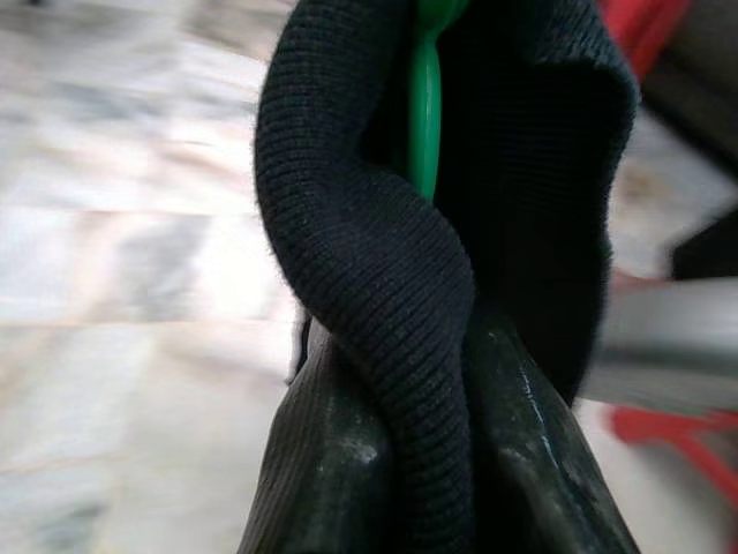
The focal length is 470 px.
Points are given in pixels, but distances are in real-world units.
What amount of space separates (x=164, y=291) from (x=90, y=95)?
1.676 feet

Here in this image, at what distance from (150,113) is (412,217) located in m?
1.129

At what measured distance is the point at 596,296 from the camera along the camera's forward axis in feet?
0.267

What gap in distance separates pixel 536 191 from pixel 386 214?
0.029 m

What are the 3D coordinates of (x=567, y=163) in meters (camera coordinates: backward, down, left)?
(-0.072, -0.018, -0.030)

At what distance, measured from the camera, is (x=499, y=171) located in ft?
0.258

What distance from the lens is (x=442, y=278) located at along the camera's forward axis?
6.1 centimetres

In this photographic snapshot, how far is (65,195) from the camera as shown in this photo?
0.881 m

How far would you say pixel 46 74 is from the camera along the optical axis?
1008 mm

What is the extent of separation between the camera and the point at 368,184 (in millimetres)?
64

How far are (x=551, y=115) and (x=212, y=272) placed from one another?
2.851 ft

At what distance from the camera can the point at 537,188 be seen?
0.250 ft

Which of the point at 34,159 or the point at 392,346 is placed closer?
the point at 392,346

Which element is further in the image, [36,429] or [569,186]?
[36,429]

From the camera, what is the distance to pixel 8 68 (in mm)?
993

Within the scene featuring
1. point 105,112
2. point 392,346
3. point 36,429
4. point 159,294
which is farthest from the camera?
point 105,112

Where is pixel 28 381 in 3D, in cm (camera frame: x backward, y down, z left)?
(-74.1, 16.6, 55.5)

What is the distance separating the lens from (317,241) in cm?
5.7

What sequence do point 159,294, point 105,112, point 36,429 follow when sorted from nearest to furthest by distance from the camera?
1. point 36,429
2. point 159,294
3. point 105,112

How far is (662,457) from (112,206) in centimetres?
114.1

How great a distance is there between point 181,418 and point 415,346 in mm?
795

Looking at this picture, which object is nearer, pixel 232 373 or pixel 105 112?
pixel 232 373

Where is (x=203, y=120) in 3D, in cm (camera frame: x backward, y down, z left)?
(-103.8, -35.1, 38.3)
